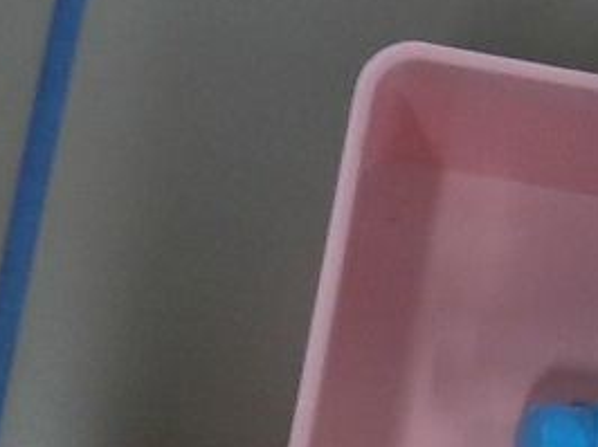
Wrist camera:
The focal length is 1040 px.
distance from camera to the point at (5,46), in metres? 0.352 m
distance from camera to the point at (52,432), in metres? 0.341 m
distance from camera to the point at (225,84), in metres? 0.353 m
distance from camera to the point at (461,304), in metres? 0.344 m
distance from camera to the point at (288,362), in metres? 0.344 m
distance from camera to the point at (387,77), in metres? 0.253 m
